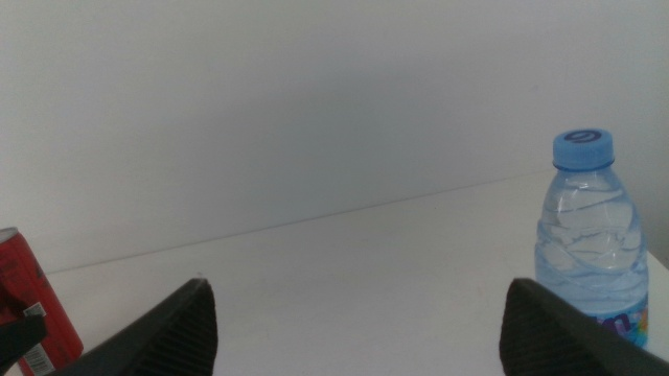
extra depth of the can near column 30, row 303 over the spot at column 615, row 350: 13.0 inches
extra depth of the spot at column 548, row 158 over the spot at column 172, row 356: 19.9 inches
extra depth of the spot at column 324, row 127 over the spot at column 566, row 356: 19.9 inches
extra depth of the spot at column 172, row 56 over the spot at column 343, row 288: 3.8 inches
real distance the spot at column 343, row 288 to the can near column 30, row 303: 11.0 inches
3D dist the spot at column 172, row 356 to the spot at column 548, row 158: 23.5 inches
